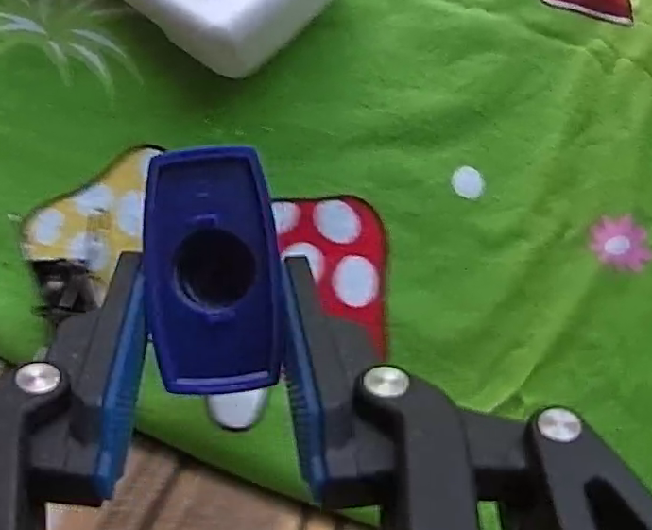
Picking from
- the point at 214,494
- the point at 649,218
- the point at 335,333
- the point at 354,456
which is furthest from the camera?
the point at 649,218

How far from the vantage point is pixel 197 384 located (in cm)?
11.2

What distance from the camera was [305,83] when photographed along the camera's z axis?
17.6 cm

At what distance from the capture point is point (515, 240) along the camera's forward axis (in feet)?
0.557

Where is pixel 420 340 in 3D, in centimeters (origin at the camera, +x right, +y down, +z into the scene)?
(2.7, 2.2, 16.4)

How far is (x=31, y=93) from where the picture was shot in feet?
0.563

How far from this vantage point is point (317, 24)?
0.179 metres

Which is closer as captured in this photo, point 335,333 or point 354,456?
point 354,456

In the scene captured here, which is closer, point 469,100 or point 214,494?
point 214,494

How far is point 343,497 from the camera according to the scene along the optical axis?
0.076m

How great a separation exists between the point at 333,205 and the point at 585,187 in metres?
0.082

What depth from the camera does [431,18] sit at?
18.1cm

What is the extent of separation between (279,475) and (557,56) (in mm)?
158

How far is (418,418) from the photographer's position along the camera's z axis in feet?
0.256

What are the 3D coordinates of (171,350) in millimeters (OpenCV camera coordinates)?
(-29, 18, 111)

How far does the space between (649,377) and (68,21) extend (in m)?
0.231

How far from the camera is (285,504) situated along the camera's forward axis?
154 mm

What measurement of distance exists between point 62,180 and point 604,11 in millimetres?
201

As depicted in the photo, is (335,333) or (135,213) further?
(135,213)

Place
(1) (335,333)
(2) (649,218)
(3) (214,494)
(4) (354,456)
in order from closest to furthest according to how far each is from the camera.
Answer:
(4) (354,456)
(1) (335,333)
(3) (214,494)
(2) (649,218)

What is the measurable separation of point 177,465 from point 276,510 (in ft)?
0.098

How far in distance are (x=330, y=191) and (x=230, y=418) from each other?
0.071m

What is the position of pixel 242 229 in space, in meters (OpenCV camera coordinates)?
(-0.017, -0.007, 0.115)
